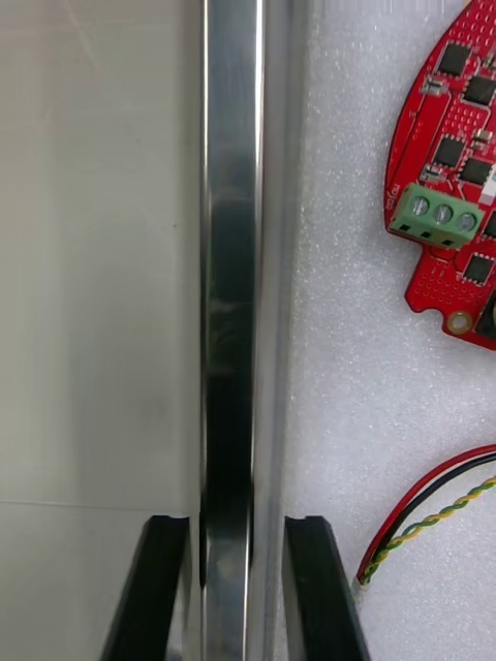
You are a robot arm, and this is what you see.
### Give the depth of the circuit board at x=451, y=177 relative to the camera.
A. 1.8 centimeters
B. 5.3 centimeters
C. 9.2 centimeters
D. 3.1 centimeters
C. 9.2 centimeters

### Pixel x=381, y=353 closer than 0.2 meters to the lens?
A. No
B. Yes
B. Yes

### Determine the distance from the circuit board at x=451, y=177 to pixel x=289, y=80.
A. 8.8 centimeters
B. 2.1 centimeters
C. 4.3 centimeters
C. 4.3 centimeters

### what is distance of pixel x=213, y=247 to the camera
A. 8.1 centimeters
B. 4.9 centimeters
A. 8.1 centimeters

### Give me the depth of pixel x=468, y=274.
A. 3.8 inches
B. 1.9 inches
A. 3.8 inches

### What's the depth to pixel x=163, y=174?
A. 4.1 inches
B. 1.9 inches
A. 4.1 inches

